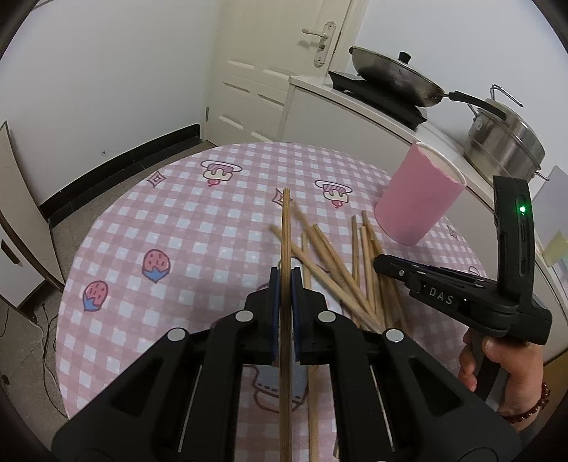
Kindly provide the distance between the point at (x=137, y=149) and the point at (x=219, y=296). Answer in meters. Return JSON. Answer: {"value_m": 1.511}
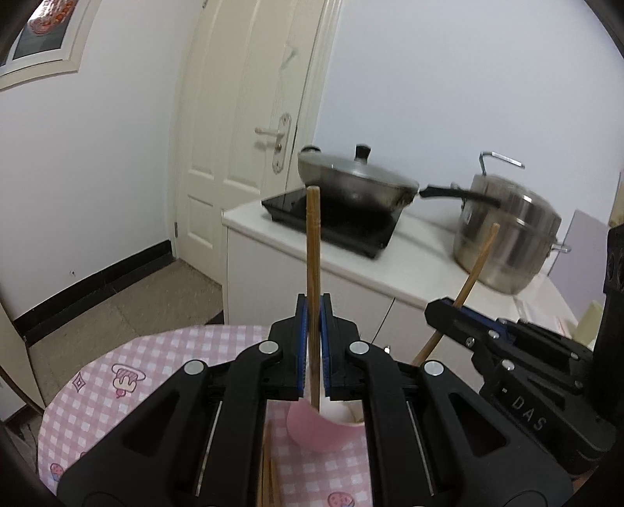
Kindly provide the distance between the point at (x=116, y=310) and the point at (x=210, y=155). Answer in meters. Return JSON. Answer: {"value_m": 1.020}
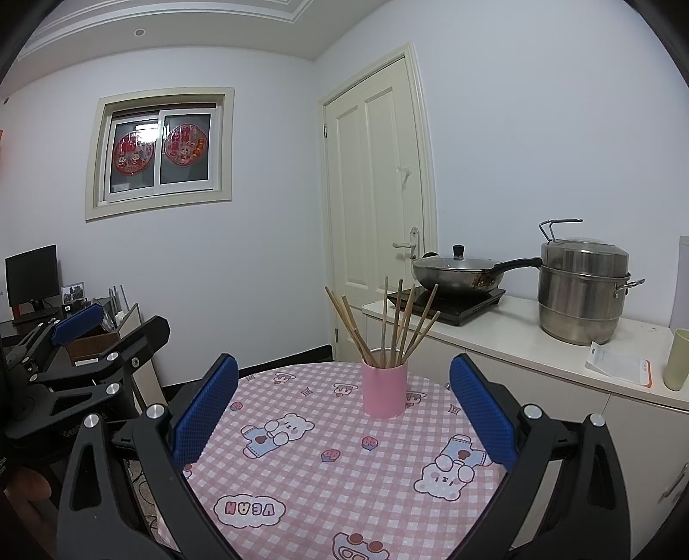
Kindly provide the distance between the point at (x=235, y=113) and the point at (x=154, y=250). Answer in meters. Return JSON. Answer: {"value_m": 1.071}
